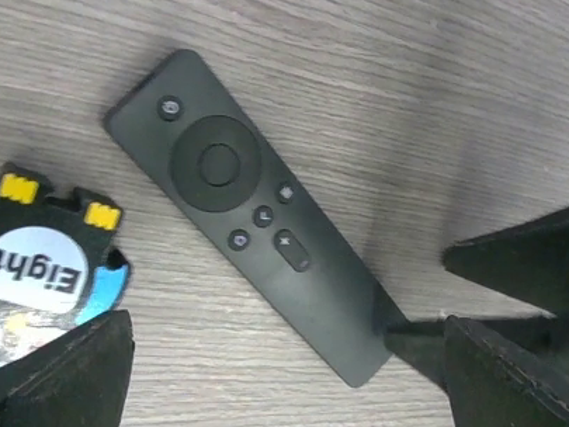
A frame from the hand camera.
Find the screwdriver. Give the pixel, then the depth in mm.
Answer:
Not in the image.
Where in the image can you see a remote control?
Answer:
249,215
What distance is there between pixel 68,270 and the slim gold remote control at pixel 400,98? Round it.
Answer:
Slim gold remote control not visible.
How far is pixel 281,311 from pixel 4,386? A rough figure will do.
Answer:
Around 136 mm.
